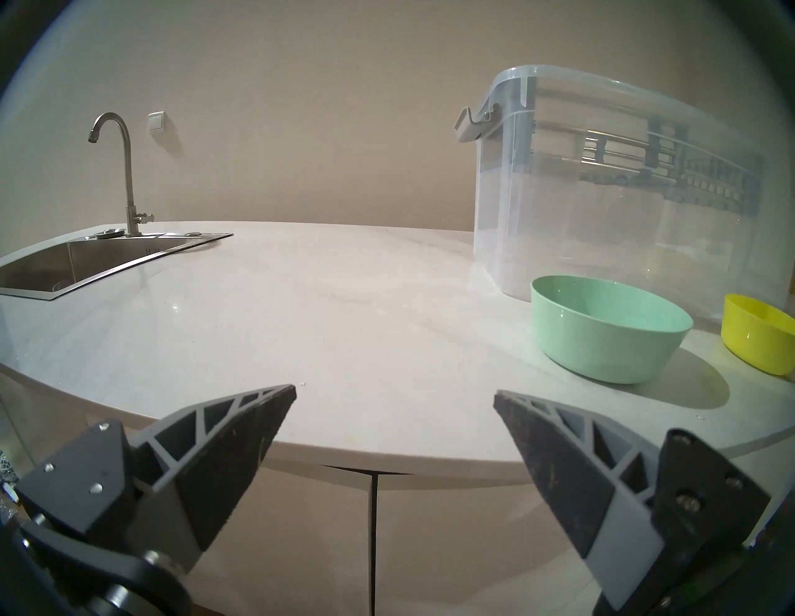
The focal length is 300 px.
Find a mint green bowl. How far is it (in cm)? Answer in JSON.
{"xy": [611, 327], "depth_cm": 16.4}
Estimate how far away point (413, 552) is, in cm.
13.3
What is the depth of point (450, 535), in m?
0.131
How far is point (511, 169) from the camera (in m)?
0.300
